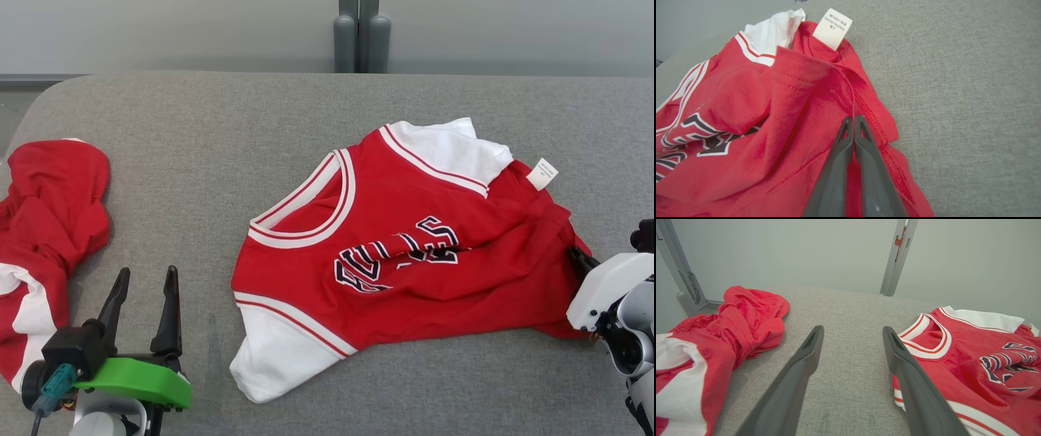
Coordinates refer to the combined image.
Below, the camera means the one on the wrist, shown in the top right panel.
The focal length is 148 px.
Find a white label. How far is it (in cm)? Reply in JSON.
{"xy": [833, 28], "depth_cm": 13.9}
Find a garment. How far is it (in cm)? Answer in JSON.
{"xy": [761, 106], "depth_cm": 12.6}
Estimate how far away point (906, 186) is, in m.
0.09
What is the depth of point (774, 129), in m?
0.10
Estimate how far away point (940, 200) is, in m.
0.10
